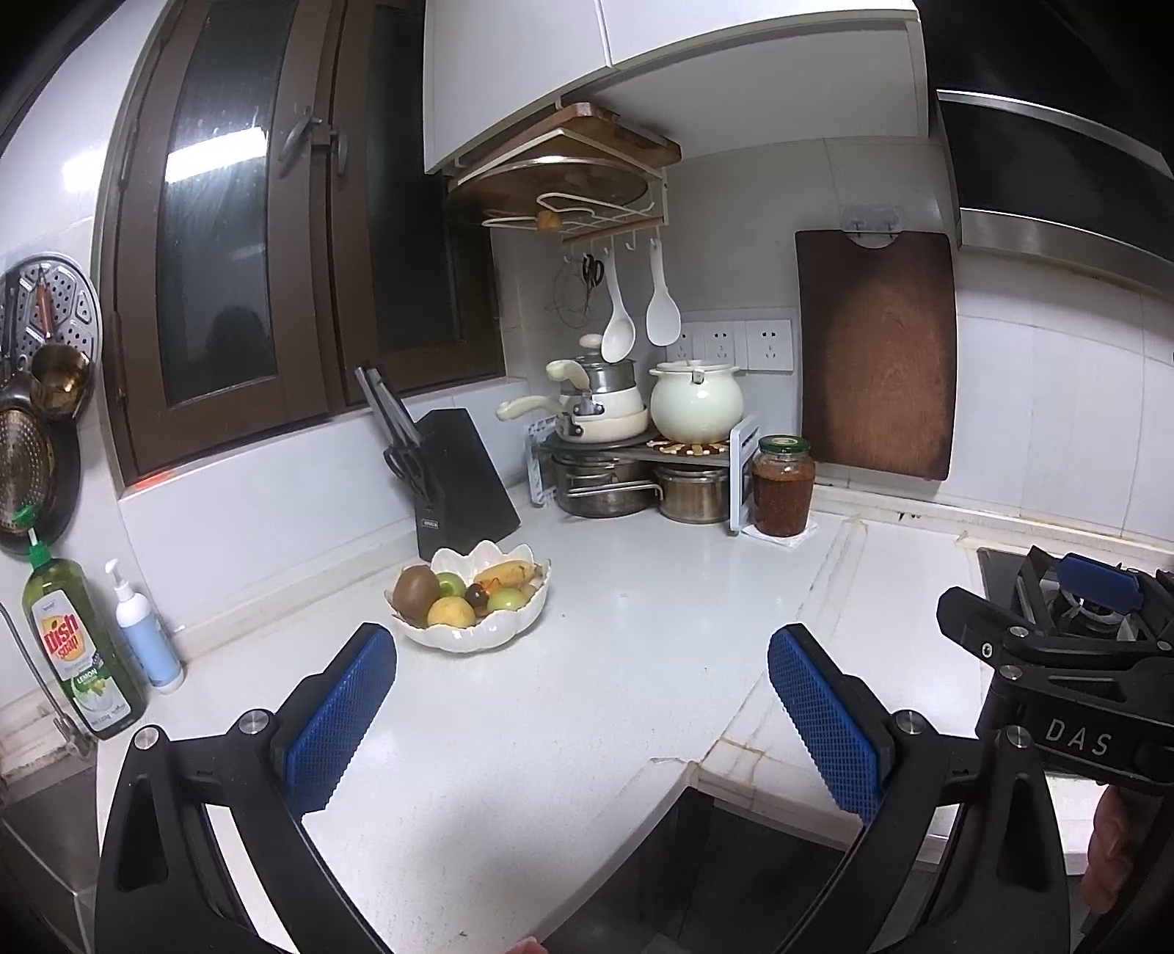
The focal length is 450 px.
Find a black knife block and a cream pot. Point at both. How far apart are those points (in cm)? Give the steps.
Black knife block: pixel (470, 508), depth ~ 68.9 cm
Cream pot: pixel (695, 405), depth ~ 68.0 cm
Gap across the image ~ 38.4 cm
Depth gap = 68.9 - 68.0 = 0.9 cm
Distance = sqrt(gap across the image**2 + depth gap**2) = sqrt(38.4**2 + 0.9**2) = 38.4 cm
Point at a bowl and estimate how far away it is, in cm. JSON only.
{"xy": [499, 627], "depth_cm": 44.7}
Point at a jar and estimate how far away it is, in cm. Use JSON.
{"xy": [784, 468], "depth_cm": 61.8}
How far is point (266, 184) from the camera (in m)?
0.436
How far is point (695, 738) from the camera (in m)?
0.332
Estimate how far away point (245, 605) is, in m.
0.508
